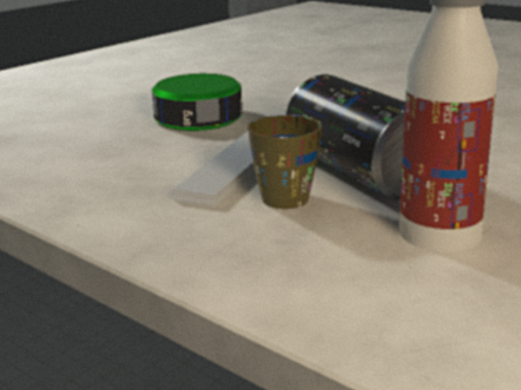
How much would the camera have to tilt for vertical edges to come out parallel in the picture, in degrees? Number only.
24
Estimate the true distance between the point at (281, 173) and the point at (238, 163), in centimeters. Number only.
8.0
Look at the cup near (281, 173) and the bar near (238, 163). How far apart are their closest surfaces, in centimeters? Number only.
2.2
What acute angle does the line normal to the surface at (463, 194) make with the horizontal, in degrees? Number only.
0
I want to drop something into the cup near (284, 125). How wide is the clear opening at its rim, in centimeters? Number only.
4.7
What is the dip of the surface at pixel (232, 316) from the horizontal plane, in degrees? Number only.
1
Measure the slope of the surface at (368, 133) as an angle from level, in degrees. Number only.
58
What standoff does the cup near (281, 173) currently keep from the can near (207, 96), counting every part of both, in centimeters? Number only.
14.4
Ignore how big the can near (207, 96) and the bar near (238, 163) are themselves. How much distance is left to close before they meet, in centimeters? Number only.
3.9
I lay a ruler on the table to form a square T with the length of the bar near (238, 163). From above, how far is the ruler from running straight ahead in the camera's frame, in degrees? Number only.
68
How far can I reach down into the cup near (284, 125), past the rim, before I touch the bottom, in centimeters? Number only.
4.9
